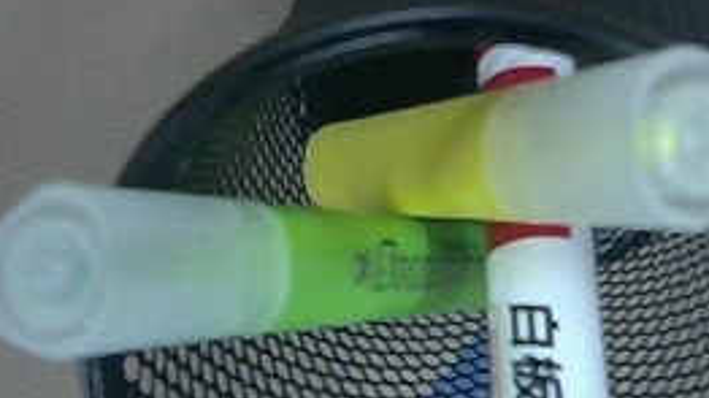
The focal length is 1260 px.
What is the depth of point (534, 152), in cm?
12.9
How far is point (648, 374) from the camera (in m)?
0.20
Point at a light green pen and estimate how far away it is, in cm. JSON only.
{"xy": [93, 269], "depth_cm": 11.5}
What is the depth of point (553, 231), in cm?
15.2
